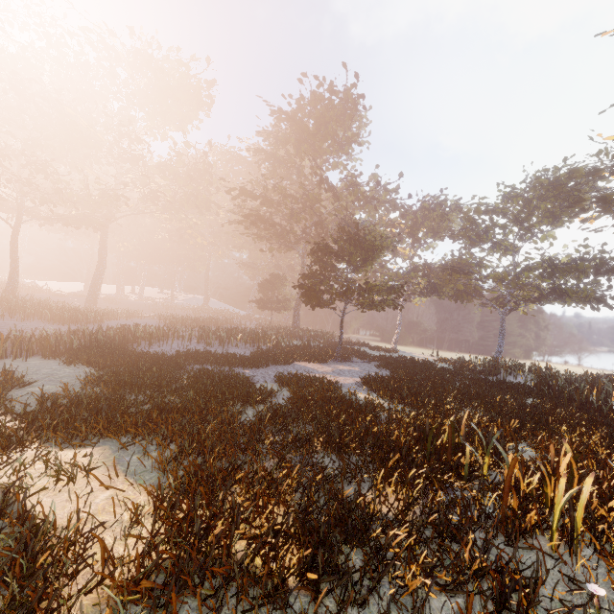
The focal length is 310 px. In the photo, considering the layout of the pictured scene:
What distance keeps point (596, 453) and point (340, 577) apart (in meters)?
7.97

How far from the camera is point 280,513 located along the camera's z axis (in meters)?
4.54

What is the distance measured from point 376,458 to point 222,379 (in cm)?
671

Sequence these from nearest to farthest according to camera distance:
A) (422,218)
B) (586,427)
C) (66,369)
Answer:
(586,427), (66,369), (422,218)

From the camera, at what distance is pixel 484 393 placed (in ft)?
40.5

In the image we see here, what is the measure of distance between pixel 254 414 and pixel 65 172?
4884 centimetres

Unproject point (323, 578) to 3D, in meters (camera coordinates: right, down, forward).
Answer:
(0.18, 2.84, 3.21)

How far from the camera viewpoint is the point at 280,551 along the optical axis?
379cm

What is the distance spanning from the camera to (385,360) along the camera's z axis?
2145 centimetres

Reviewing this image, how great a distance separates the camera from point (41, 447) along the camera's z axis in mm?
5777

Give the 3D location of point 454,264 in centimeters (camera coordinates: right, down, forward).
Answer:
(1601, -464, 3338)

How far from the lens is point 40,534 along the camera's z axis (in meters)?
3.37

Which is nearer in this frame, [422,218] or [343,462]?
[343,462]

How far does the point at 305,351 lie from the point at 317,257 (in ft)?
21.0

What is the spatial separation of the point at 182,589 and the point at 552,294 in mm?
32607

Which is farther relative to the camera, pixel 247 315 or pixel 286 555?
pixel 247 315

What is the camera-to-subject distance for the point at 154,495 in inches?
178

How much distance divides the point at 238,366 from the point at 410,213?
31.4 m

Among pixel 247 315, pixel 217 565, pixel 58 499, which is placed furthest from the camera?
pixel 247 315

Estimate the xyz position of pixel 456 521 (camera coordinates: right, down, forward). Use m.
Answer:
(2.13, 3.06, 4.38)

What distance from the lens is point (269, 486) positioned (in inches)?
196

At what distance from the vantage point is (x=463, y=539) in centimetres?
405
